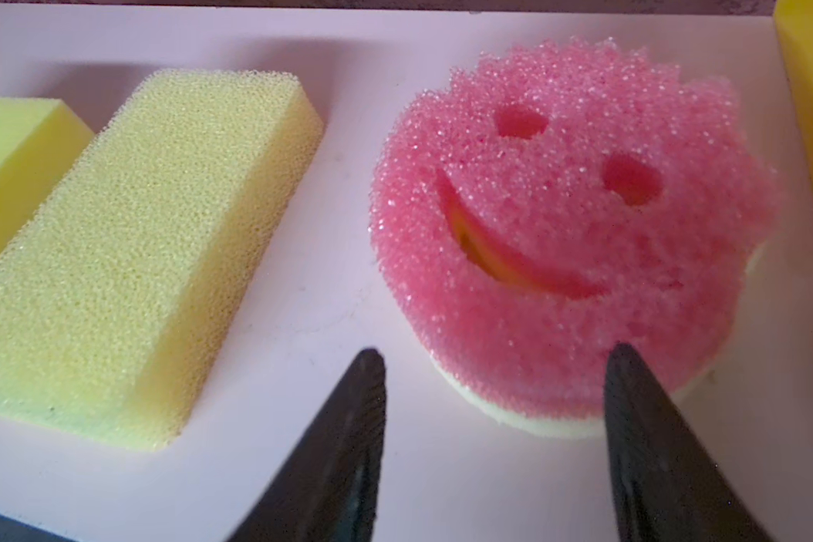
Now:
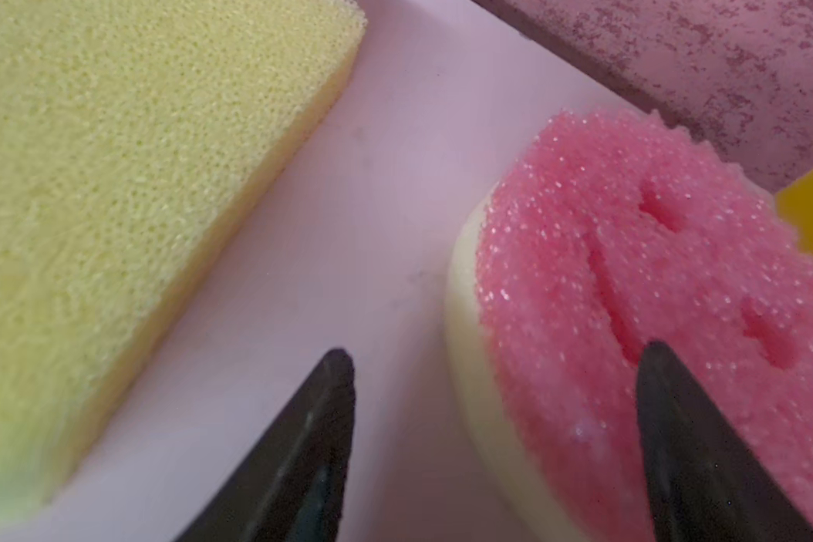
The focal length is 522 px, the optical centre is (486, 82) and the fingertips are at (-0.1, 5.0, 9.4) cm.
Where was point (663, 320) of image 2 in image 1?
[509, 218]
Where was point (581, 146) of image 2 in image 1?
[433, 114]
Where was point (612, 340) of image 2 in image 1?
[453, 256]
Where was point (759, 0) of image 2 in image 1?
out of view
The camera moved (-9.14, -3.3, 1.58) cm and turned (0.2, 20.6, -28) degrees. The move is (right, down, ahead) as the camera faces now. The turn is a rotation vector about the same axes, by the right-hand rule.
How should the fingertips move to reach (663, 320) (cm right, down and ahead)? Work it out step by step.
Same point in image 1: (509, 218)
Lens distortion: small
With the camera's turn undone = (509, 218) rotated by (-0.2, -20.6, 28) degrees = (249, 177)
Disparity in x = 249 - 663 = -414 px
Pixels from centre = 249 - 486 = -237 px
Depth = (focal length · move right - pixels from centre · move ahead) / disparity = (522 · (-9.14) - (-237) · 1.58) / (-414) = (-4771.08 - (-374.46)) / (-414) = -4396.62 / (-414) = 10.6 cm
Right of the camera ≈ 3.6 cm
Down from the camera ≈ 4.5 cm
From the fingertips = (right, down, depth) - fingertips = (3.6, 4.5, 10.6) - (-0.1, 5.0, 9.4) = (3.7, -0.5, 1.2) cm
Between the fingers? maybe
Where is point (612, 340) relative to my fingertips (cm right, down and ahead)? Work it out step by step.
Same point in image 1: (453, 256)
Lens distortion: small
With the camera's turn undone = (453, 256) rotated by (-0.2, -20.6, 28) degrees = (166, 190)
Disparity in x = 166 - 612 = -446 px
Pixels from centre = 166 - 486 = -320 px
Depth = (focal length · move right - pixels from centre · move ahead) / disparity = (522 · (-9.14) - (-320) · 1.58) / (-446) = (-4771.08 - (-505.6)) / (-446) = -4265.48 / (-446) = 9.6 cm
Right of the camera ≈ 2.3 cm
Down from the camera ≈ 4.4 cm
From the fingertips = (right, down, depth) - fingertips = (2.3, 4.4, 9.6) - (-0.1, 5.0, 9.4) = (2.4, -0.6, 0.2) cm
Between the fingers? maybe
